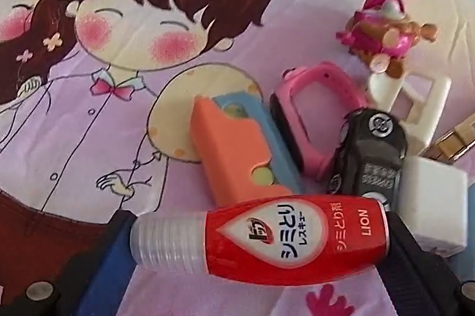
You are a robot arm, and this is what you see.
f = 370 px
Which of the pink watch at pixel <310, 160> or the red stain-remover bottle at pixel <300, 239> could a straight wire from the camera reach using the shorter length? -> The red stain-remover bottle
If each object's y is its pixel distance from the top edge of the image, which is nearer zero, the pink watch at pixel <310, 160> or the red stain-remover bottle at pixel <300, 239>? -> The pink watch
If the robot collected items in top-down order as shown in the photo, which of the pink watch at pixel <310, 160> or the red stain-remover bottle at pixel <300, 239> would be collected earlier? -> The pink watch
